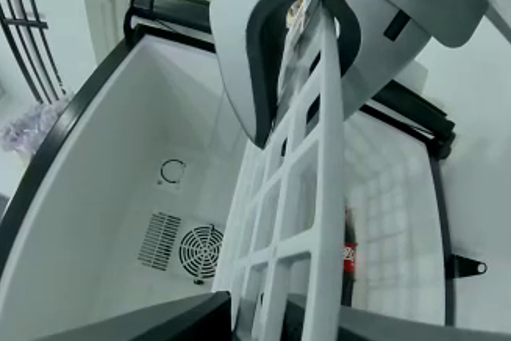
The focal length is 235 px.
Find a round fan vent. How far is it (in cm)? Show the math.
Location: (194, 249)
Edge pixels: (201, 226), (201, 277)
Apparent span = 277 - 226 = 51 px
Actual span: about 8.2 cm
Distance from the camera = focal length * actual span / apparent span = 235 * 8.2 / 51 = 37.8 cm
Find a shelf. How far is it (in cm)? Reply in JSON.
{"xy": [291, 239], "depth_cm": 7.7}
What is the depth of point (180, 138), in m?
0.406
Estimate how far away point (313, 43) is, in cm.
11.2
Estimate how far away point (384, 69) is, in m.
0.097
